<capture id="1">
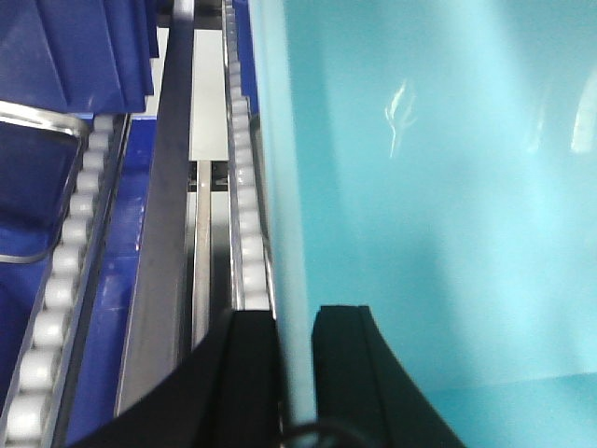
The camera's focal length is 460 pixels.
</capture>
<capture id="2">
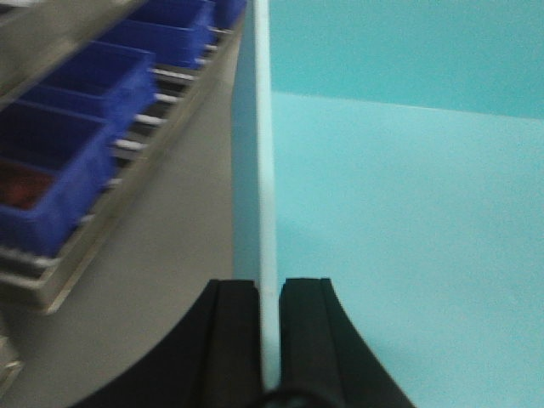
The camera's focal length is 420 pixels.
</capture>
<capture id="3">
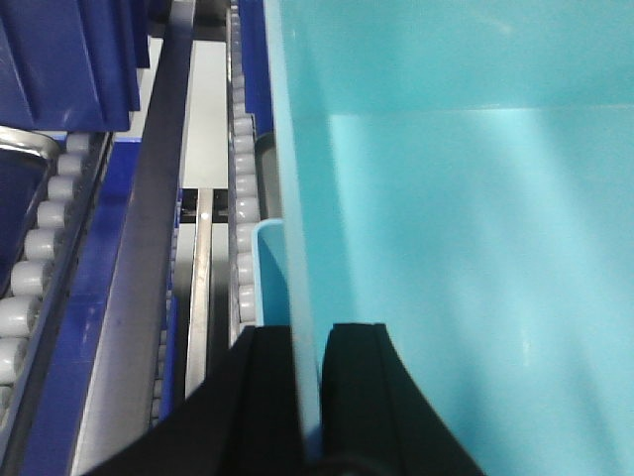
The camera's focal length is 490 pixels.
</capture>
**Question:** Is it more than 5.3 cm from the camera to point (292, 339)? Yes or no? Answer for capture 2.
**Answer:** yes

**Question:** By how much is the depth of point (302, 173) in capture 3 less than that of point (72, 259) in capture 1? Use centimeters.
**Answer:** 20.9 cm

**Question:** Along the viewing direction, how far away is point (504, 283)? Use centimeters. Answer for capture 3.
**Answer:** 20.9 cm

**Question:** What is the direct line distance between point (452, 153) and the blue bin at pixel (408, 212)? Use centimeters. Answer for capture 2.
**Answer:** 4.8 cm

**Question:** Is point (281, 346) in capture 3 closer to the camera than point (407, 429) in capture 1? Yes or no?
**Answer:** no

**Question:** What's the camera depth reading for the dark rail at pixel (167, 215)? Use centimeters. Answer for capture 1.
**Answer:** 43.8 cm

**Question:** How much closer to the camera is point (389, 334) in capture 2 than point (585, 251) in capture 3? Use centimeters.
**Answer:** 3.9 cm

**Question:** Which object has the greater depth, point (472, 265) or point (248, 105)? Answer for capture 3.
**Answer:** point (248, 105)

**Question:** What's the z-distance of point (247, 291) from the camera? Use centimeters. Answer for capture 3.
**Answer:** 40.7 cm

